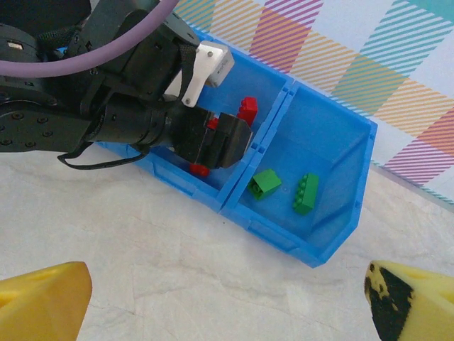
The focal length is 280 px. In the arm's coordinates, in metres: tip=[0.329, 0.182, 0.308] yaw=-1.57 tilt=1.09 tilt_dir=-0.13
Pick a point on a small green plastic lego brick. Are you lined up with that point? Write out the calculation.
Small green plastic lego brick: pixel (265, 182)
Where the gripper would land if it went straight down: (168, 340)
Error right in the picture ~ 0.124 m
Error up in the picture ~ 0.211 m
Picture right, in the arm's axes = (cos(yaw), sin(yaw)) = (cos(-1.57), sin(-1.57)) = (0.001, -1.000)
Picture up, in the arm's axes = (-sin(yaw), cos(yaw)) = (1.000, 0.001)
Move = error right * picture right + error up * picture up = 0.124 * (0.001, -1.000) + 0.211 * (1.000, 0.001) = (0.211, -0.124) m
Target = tip + move = (0.329, 0.182) + (0.211, -0.124) = (0.540, 0.058) m
Length of the move = sqrt(0.211**2 + (-0.124)**2) = 0.245 m
Lined up (within 0.02 m)? 0.245 >= 0.02, so no
